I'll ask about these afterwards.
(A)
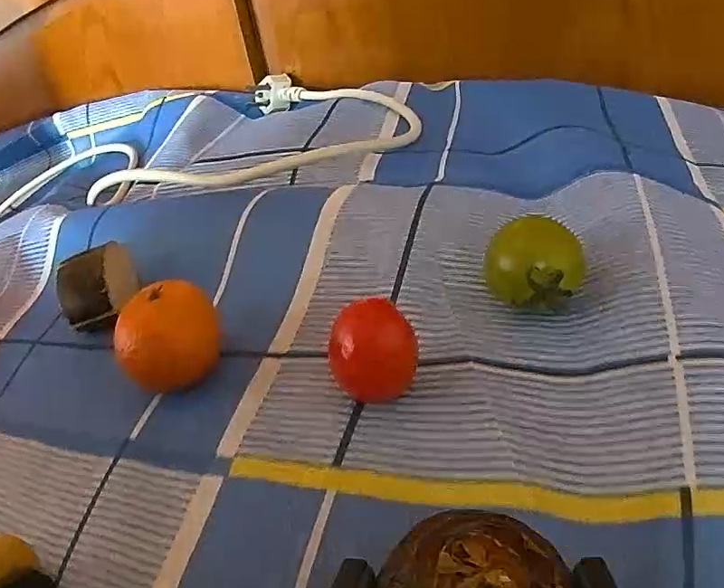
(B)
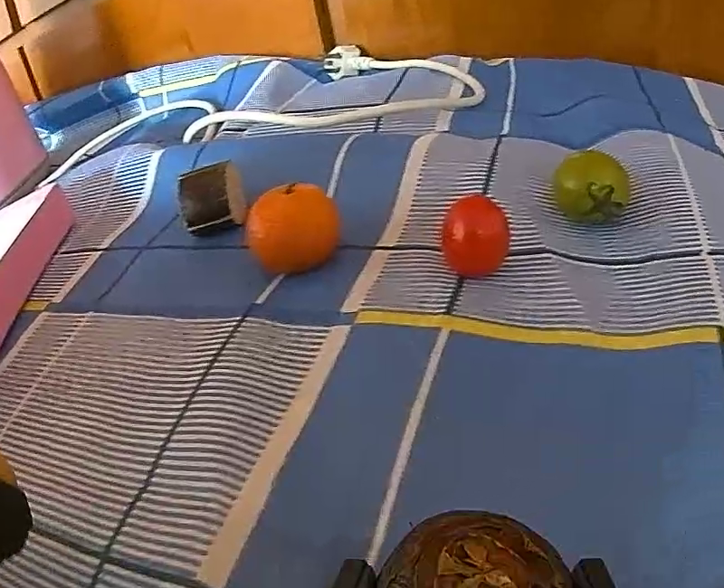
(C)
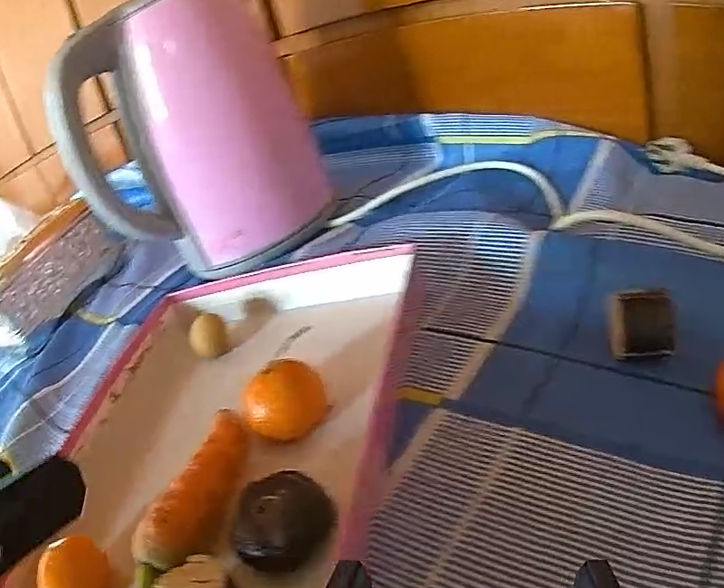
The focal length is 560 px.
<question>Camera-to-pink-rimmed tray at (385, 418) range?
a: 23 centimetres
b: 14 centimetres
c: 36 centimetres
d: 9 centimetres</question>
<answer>a</answer>
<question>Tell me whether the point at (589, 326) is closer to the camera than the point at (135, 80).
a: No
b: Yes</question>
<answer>b</answer>
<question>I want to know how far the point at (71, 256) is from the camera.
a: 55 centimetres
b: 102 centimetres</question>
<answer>a</answer>
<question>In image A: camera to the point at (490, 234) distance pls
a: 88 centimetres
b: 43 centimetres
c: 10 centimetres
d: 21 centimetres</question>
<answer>d</answer>
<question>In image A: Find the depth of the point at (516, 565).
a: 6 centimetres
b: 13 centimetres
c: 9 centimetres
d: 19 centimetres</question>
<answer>c</answer>
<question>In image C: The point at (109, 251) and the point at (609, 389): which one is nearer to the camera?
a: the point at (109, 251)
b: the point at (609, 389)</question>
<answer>b</answer>
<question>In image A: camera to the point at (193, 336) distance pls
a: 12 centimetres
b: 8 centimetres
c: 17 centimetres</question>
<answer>c</answer>
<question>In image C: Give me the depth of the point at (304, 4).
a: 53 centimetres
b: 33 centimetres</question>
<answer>a</answer>
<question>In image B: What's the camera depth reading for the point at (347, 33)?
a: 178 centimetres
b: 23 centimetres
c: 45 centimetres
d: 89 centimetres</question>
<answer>c</answer>
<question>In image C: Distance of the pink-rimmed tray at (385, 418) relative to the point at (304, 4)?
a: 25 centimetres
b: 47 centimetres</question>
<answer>b</answer>
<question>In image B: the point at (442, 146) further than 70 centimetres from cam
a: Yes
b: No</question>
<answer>b</answer>
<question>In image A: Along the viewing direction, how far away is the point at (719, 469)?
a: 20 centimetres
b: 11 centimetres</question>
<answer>b</answer>
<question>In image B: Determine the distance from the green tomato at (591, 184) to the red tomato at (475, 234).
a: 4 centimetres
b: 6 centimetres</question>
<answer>b</answer>
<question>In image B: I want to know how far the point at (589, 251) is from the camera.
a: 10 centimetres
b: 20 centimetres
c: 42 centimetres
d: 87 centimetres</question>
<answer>b</answer>
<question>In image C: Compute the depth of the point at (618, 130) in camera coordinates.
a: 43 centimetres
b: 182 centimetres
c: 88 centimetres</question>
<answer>a</answer>
